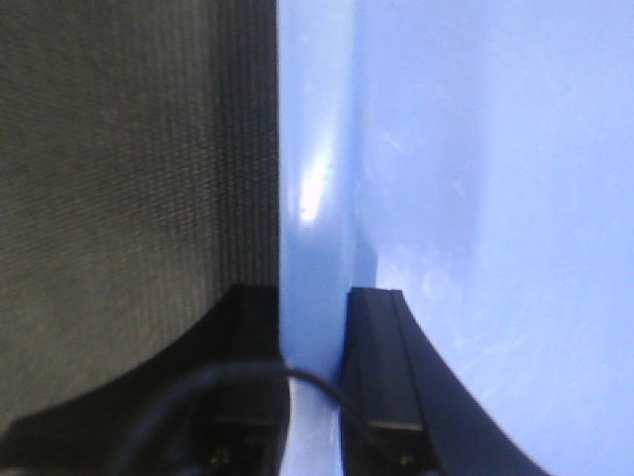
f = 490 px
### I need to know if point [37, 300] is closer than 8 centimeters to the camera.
No

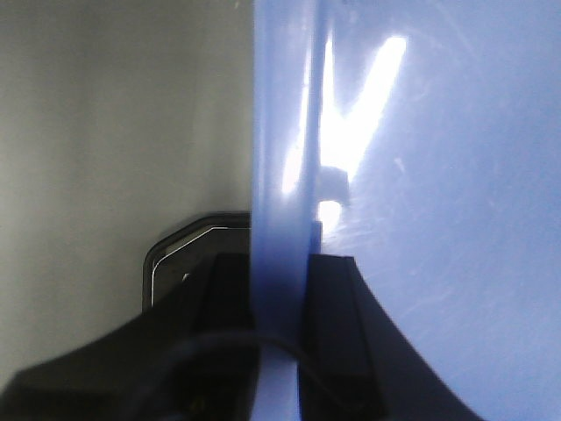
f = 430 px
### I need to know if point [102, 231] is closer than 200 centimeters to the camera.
Yes

